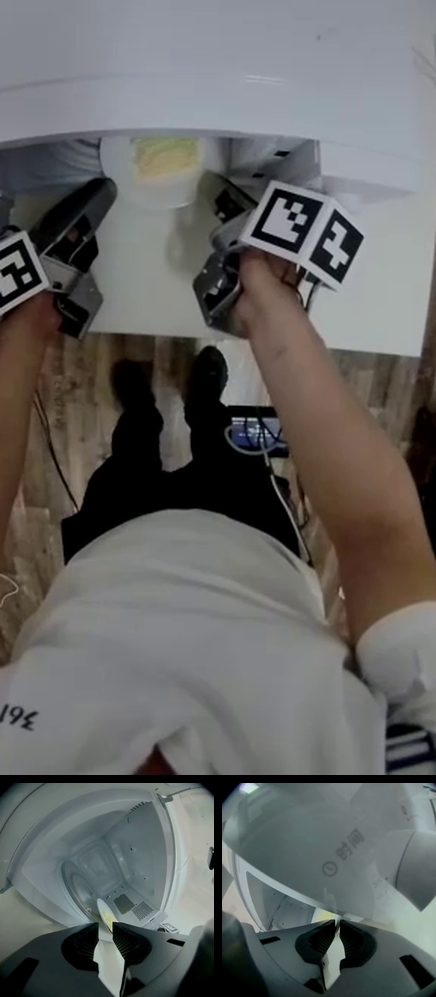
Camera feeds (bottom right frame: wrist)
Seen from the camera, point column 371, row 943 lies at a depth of 40 mm.
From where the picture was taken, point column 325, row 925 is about 85 mm away.
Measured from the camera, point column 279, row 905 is 298 mm away.
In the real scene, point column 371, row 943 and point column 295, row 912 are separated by 389 mm, point to point.
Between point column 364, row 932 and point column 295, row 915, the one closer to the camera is point column 364, row 932.
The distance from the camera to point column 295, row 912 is 339 mm.
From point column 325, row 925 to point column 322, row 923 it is 7 mm.
